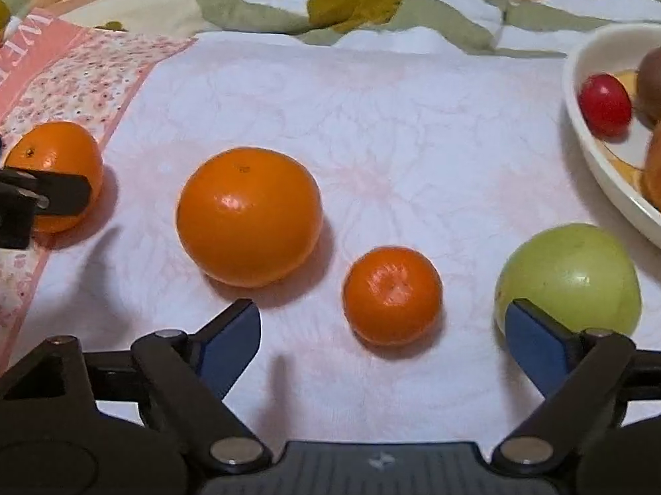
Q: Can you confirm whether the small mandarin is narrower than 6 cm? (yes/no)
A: yes
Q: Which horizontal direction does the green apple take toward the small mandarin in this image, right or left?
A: left
